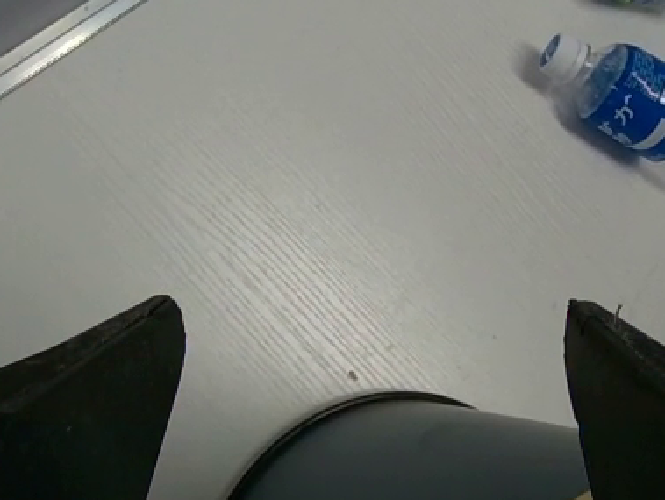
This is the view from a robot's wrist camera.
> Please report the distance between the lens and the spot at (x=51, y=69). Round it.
I'd say 40 centimeters.
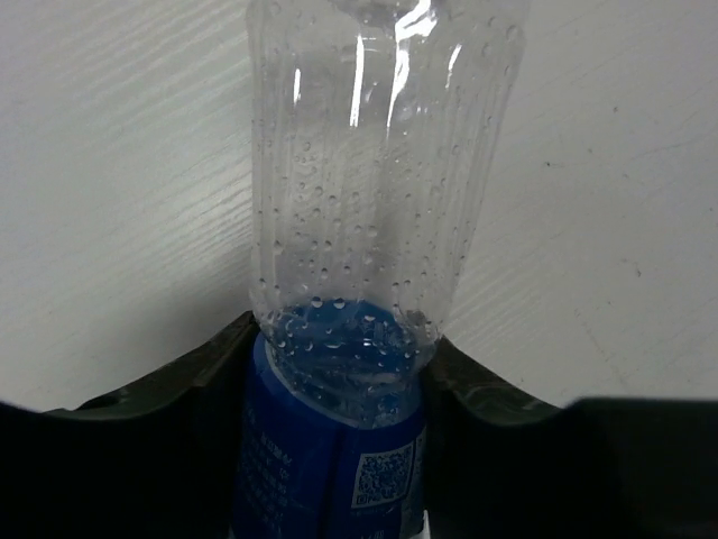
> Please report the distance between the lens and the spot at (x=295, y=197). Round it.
I'd say 16 centimeters.
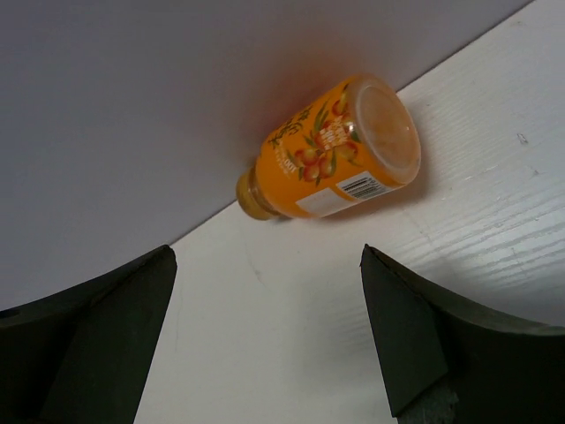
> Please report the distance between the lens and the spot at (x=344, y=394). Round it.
I'd say 22 centimeters.
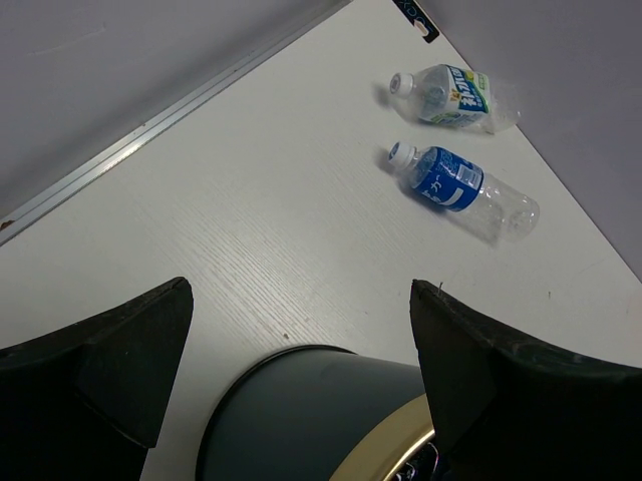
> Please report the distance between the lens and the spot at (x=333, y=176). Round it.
I'd say 49 centimeters.
